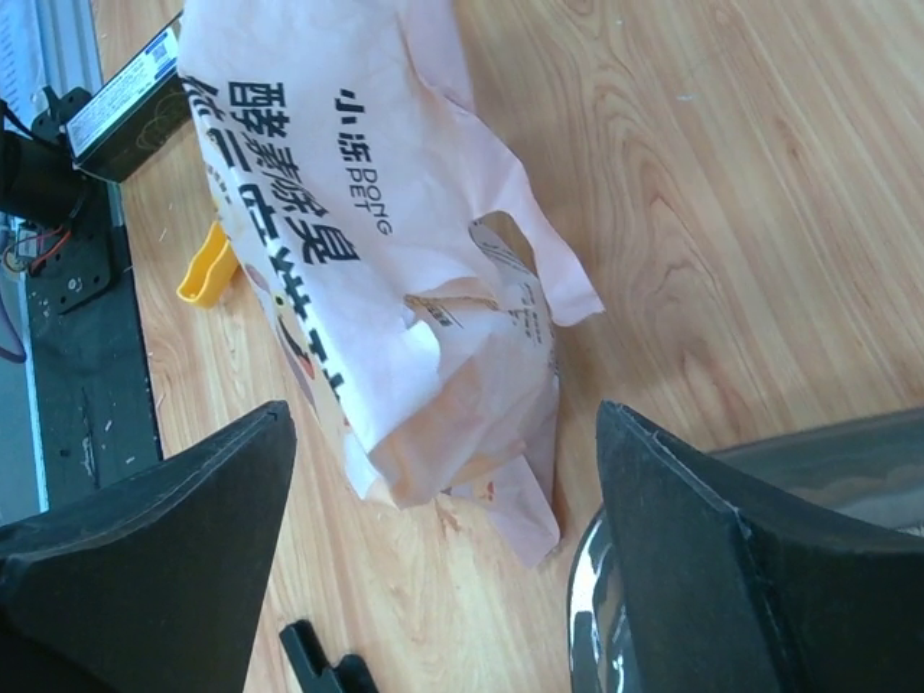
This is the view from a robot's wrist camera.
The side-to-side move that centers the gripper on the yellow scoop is 15 centimeters left.
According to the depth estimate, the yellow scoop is 42 centimeters from the camera.
